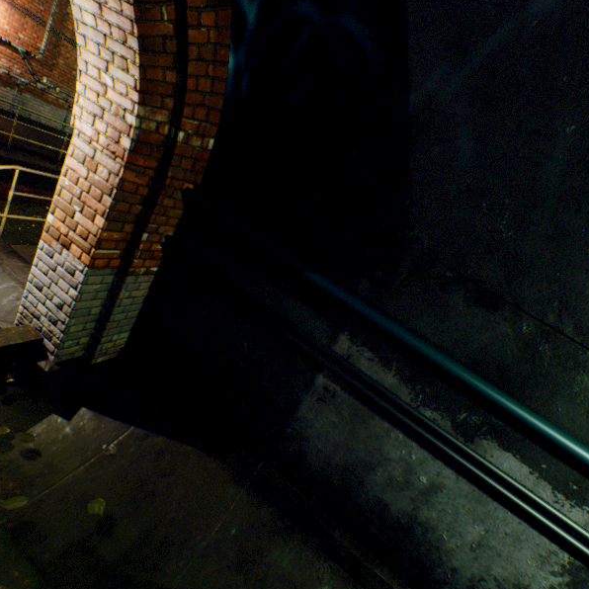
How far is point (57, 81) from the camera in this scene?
33.4ft

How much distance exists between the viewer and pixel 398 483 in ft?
8.98

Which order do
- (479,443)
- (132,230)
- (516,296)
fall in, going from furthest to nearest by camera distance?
(132,230), (479,443), (516,296)

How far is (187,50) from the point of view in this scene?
2.26 meters

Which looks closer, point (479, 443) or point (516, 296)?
point (516, 296)

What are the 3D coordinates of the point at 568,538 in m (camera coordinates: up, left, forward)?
(-1.73, -1.95, 2.23)

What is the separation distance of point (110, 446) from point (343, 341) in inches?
96.3

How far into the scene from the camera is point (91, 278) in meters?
2.91

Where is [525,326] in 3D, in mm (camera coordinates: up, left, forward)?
(-226, -1620, 2202)

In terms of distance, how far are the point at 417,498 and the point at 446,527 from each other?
0.99 ft

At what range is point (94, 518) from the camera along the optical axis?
8.45 feet

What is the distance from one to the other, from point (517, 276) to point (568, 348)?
60 centimetres

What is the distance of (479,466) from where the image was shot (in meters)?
2.48

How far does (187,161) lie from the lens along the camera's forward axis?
2.81m

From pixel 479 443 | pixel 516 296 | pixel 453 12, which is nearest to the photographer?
pixel 453 12

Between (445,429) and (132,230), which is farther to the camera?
(132,230)

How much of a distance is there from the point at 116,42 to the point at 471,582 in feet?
16.3

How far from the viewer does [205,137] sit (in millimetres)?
2813

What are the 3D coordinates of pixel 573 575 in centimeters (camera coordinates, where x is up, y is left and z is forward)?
(-210, -209, 234)

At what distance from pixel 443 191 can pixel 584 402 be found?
69.0 inches

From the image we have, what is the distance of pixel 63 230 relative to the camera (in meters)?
2.89

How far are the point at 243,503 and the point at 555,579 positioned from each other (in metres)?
2.56

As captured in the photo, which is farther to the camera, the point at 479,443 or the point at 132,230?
the point at 132,230
